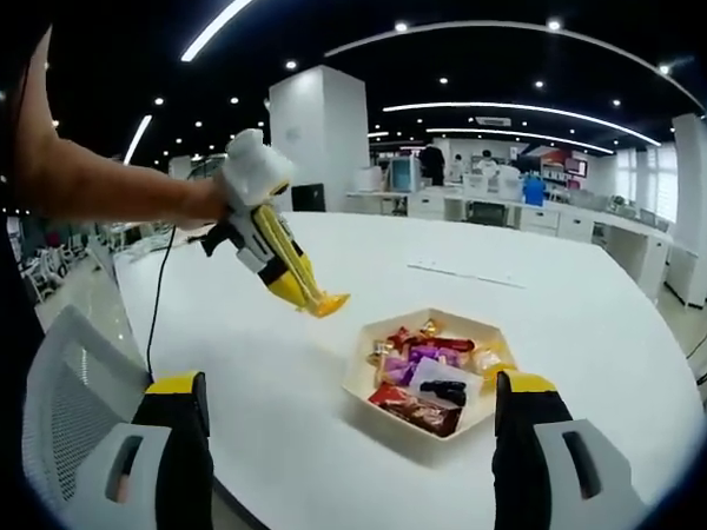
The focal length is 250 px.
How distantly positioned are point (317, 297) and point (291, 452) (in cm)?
18.5

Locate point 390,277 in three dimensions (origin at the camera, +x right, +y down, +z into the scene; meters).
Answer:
(0.085, 0.028, 0.568)

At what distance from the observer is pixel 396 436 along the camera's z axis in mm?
201

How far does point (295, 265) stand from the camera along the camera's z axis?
0.297 m

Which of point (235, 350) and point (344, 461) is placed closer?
point (344, 461)

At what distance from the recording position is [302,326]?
39.8cm

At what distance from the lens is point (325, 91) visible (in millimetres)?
2567

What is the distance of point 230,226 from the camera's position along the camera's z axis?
9.45 inches

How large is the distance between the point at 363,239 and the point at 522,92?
4876mm

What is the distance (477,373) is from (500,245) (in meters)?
0.645

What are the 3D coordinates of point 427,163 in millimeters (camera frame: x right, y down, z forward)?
(1222, -1693, 3766)

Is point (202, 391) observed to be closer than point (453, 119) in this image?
Yes

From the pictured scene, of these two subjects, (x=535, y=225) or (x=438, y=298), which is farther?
(x=535, y=225)

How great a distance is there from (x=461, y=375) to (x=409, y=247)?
0.558 metres

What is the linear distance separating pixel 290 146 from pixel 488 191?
8.276ft

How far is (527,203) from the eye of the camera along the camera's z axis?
6.399 feet

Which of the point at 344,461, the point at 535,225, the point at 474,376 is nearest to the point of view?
the point at 344,461

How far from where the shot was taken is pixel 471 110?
4376mm

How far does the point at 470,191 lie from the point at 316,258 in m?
2.067

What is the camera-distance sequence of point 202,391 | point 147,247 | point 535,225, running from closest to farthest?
point 202,391, point 147,247, point 535,225

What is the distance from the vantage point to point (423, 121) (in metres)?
5.212

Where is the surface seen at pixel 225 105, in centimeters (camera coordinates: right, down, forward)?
(-237.1, -297.4, 347.5)

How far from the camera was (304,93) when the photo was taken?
8.693 feet
